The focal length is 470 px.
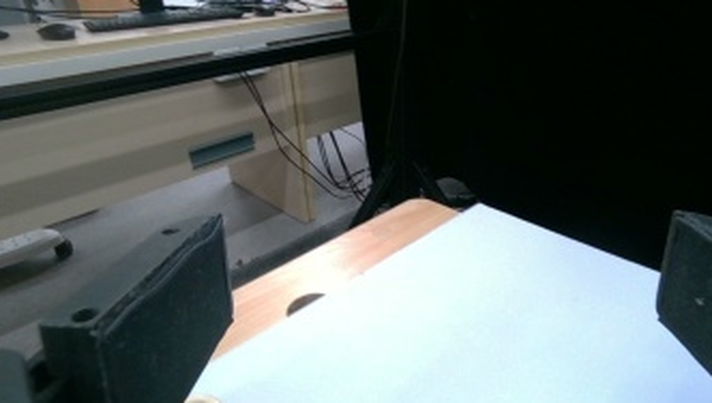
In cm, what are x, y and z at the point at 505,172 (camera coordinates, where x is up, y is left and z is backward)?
(8.5, -43.6, -132.7)

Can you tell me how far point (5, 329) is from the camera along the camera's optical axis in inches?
55.01

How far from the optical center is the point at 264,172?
74.46 inches

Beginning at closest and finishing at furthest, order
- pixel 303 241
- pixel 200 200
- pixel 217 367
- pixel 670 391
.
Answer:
1. pixel 670 391
2. pixel 217 367
3. pixel 303 241
4. pixel 200 200

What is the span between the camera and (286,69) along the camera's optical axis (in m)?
1.513

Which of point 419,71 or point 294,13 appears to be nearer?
point 419,71

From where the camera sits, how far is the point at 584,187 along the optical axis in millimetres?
1148

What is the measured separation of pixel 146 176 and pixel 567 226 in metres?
1.198

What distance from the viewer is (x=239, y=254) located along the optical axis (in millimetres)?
1655

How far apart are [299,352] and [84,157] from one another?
1.106m

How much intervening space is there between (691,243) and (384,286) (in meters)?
0.376

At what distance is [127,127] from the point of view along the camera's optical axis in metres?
1.285

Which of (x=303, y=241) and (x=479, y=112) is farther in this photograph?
(x=303, y=241)

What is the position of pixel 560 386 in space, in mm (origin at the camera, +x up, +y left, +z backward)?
(-136, -150, -328)

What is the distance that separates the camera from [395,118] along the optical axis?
1.389 m

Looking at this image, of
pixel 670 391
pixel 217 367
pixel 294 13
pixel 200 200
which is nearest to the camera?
pixel 670 391

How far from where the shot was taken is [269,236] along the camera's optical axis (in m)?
1.735

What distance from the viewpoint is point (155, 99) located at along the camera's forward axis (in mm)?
1300

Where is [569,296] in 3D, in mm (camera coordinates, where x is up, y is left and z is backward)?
(-88, -196, -411)

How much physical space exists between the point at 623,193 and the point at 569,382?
35.57 inches

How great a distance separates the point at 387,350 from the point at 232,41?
114.7cm

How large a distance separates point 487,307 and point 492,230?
0.435 feet

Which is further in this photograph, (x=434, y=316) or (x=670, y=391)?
(x=434, y=316)
